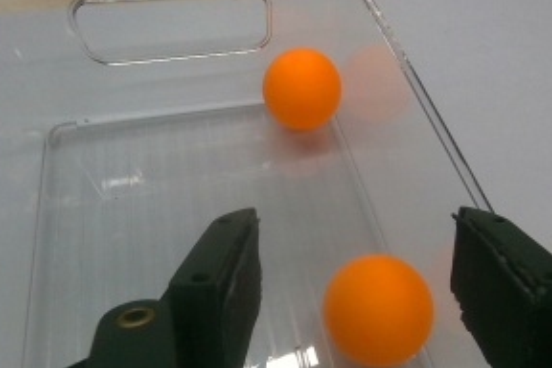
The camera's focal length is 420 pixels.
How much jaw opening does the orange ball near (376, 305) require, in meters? 0.040 meters
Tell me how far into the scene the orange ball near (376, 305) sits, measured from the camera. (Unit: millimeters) 145 millimeters
